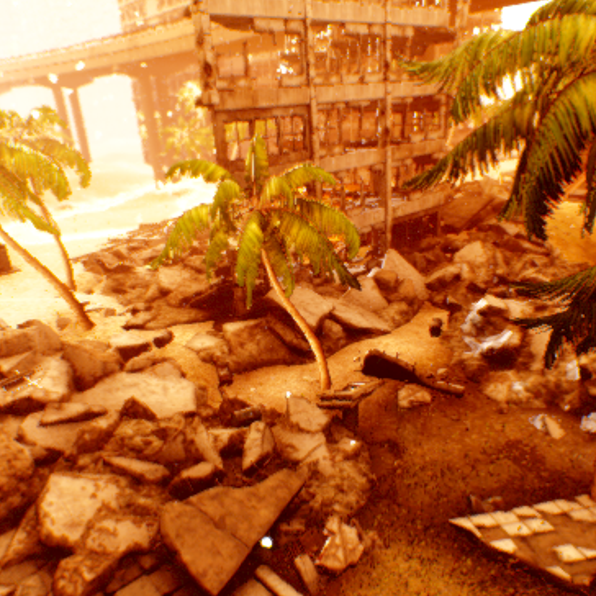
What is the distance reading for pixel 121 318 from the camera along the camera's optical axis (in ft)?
84.3

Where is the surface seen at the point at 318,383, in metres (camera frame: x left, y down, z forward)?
(-0.75, 3.19, 19.16)

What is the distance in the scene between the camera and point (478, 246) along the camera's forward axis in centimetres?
2753

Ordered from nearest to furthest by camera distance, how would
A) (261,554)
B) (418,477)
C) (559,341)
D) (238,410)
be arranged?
(559,341) < (261,554) < (418,477) < (238,410)

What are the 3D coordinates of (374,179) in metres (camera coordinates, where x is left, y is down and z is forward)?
(-4.98, -7.70, 34.42)

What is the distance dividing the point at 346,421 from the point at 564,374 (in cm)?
753

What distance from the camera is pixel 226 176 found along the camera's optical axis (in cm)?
1603

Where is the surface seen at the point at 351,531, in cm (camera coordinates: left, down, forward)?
(-121, 530, 1170)

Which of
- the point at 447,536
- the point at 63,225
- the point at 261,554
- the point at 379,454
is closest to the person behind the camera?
the point at 261,554

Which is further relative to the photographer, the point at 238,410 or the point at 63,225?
the point at 63,225

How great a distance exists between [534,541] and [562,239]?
26069 millimetres

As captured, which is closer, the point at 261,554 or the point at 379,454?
the point at 261,554

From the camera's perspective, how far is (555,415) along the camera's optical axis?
1652cm

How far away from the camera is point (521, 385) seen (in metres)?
17.7

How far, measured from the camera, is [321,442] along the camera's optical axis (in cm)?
1540

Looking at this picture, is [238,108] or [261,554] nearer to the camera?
[261,554]

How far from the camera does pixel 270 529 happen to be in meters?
12.4

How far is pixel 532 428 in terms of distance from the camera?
16.1 metres

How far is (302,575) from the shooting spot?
10847 mm

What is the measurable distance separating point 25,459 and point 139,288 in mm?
16021

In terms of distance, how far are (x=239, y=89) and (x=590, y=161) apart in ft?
50.0

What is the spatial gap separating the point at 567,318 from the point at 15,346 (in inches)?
666

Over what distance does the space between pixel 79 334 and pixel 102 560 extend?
1525 centimetres
